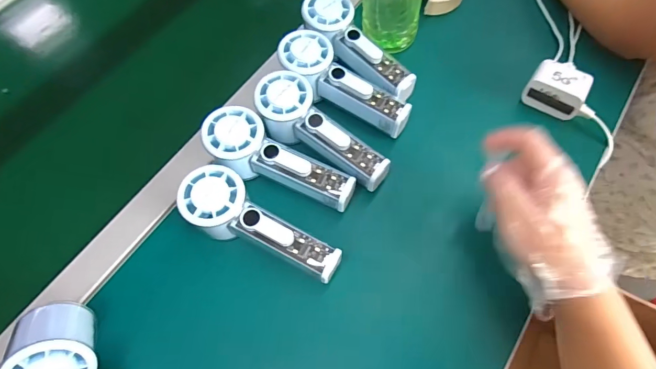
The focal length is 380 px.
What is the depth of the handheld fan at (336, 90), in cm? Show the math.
Endpoints: (282, 38), (401, 133)
Physical size ≈ 16.5 cm
Size in the image = √((401 - 282)² + (133 - 38)²) = 152 px
Distance from the camera = focal length × physical size / size in the image = 380 × 16.5 / 152 = 41.2 cm
